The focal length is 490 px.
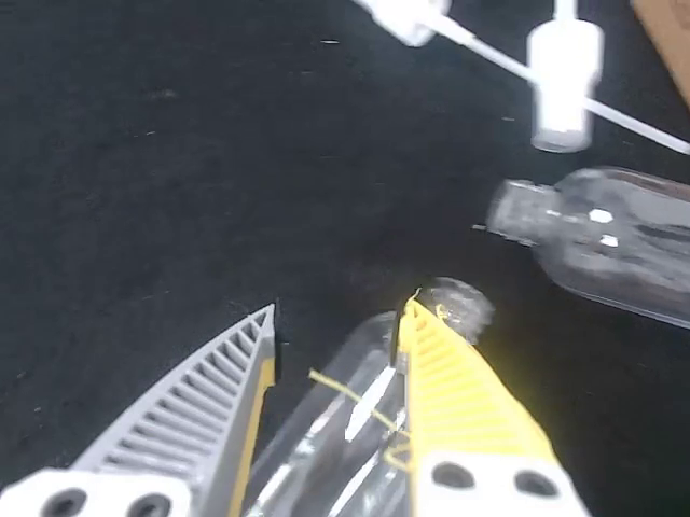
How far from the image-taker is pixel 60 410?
16.6 cm

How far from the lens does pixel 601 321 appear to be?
172 mm

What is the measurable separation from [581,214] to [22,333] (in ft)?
0.627

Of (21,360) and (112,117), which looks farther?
(112,117)

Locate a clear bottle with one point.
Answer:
(345, 432)

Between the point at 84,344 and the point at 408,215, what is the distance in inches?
4.87

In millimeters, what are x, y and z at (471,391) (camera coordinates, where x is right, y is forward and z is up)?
(28, 98, -28)

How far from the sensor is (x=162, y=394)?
0.094m

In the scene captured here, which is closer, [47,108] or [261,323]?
[261,323]

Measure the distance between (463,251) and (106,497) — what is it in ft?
0.459

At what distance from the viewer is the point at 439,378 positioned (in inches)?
4.08

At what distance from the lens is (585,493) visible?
0.158 metres

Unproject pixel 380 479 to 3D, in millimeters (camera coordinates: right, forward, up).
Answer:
(14, 145, -68)

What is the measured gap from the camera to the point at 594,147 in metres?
0.189

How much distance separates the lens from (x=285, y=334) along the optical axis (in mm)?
171

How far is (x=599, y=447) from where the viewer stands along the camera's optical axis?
0.531ft

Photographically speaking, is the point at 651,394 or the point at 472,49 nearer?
the point at 651,394

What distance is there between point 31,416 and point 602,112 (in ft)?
0.772
